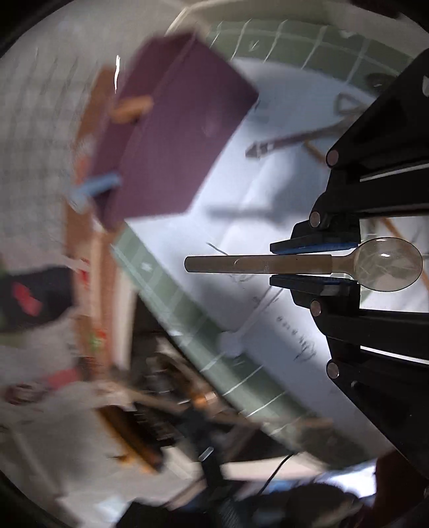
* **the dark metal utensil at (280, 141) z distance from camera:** 156 mm
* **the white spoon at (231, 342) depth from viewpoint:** 238 mm
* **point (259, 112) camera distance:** 158 mm
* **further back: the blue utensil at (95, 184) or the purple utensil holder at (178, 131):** The blue utensil
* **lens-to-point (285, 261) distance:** 113 mm
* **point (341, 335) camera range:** 61 mm
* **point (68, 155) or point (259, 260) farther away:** Point (68, 155)
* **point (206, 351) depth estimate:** 258 mm
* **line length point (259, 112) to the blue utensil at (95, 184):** 185 mm
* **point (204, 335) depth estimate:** 255 mm
